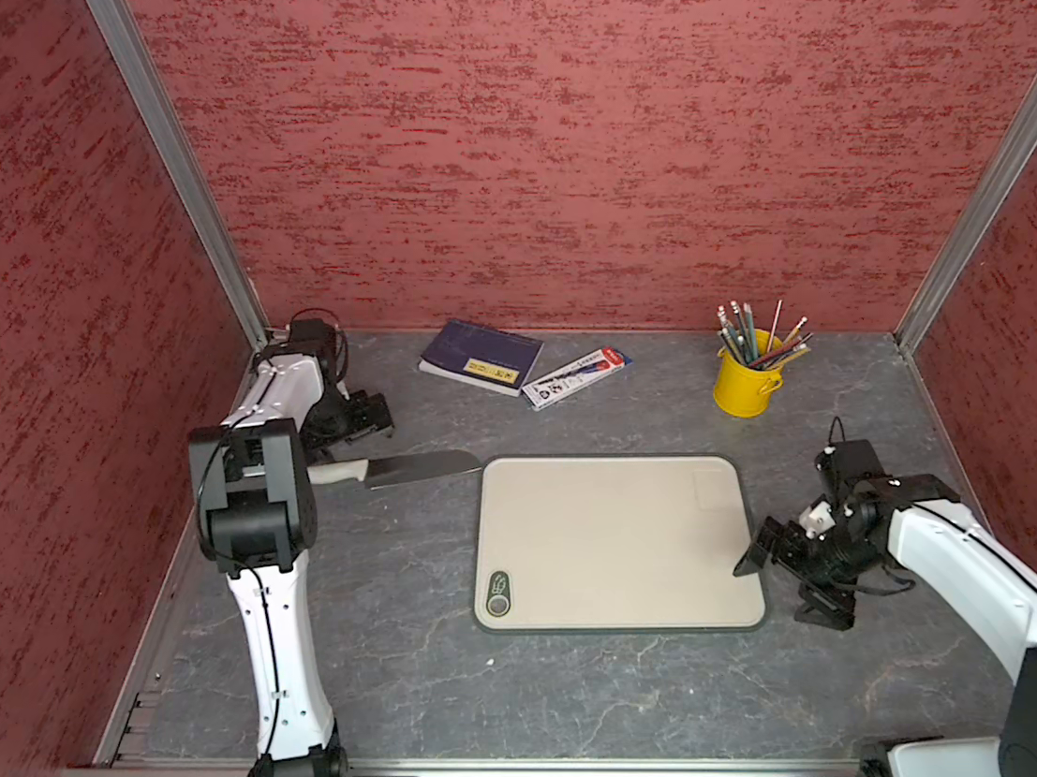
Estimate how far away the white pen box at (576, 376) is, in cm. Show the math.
Opposite edges: (529, 400), (623, 353)
Actual size ≈ 18.9 cm
Size in the image = sqrt((623 - 529)^2 + (400 - 353)^2) = 105 px
Focal length ≈ 680 px
Depth = focal length * actual size / size in the image = 680 * 18.9 / 105 = 122.4 cm
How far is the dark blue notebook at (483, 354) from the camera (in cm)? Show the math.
Opposite edges: (434, 336), (532, 371)
Actual size ≈ 18.9 cm
Size in the image = sqrt((532 - 434)^2 + (371 - 336)^2) = 104 px
Depth = focal length * actual size / size in the image = 680 * 18.9 / 104 = 123.6 cm
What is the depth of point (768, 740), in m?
0.810
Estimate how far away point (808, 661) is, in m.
0.876
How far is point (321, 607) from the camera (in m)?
0.910
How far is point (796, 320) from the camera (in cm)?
103.8
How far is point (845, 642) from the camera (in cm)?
89.0
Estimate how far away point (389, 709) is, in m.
0.828
